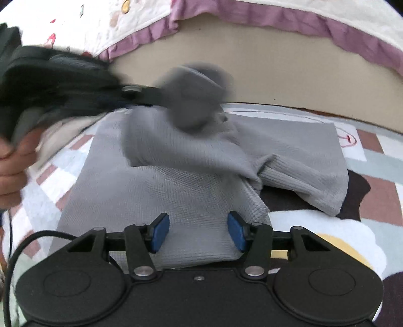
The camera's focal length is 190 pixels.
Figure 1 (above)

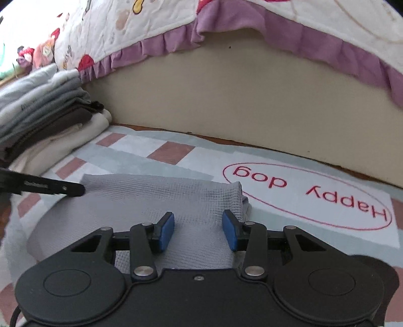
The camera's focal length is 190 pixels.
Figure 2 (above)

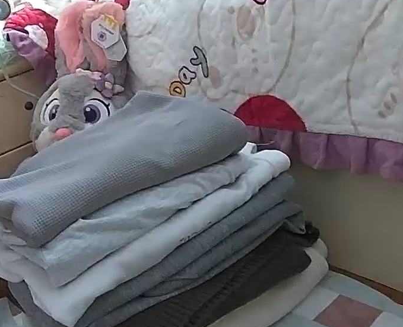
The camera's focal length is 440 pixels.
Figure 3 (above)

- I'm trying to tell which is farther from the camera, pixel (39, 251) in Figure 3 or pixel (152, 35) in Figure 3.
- Pixel (152, 35) in Figure 3.
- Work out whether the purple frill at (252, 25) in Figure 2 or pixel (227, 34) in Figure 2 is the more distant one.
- Pixel (227, 34) in Figure 2.
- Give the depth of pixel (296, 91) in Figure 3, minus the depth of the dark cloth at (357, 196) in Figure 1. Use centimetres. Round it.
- 41 centimetres.
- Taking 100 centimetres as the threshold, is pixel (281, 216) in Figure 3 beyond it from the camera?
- No.
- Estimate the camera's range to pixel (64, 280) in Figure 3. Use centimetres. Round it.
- 36 centimetres.
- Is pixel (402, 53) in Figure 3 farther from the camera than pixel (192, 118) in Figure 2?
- Yes.
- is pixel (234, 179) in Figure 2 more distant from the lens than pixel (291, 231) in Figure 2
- Yes.
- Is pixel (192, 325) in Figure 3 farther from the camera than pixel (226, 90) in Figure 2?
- Yes.
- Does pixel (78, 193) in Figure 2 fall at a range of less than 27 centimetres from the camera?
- Yes.
